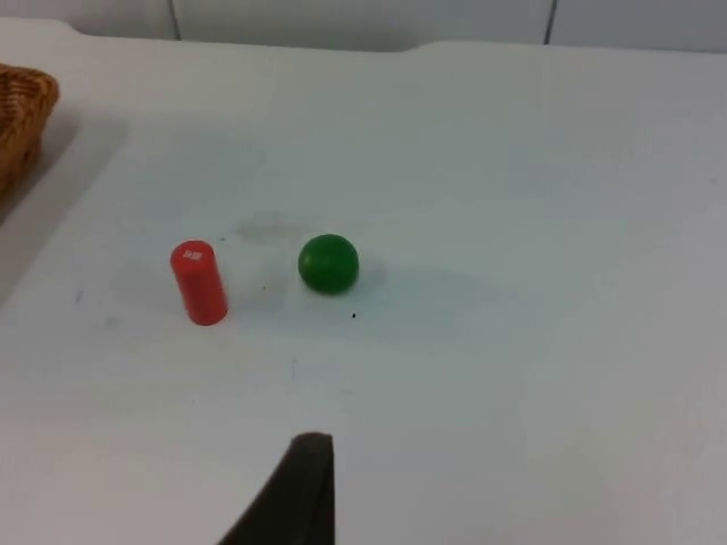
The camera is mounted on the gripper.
Q1. Depth comparison between the point at (270, 349) and the point at (651, 64): which is farther? Answer in a sentence.
A1. The farther one is the point at (651, 64).

Q2. Along the viewing direction, how far away is the point at (613, 53)? Tell me briefly.
A2. Close to 72.1cm.

Q3. Measure how far the point at (270, 349) and the point at (233, 361) are from each other. Tell me briefly.
A3. ~2.7cm

Q4. Estimate, in the real 3D scene, the distance from the point at (484, 28) to the point at (582, 159). Answer in a sentence.
A4. It comes to 21.4cm.

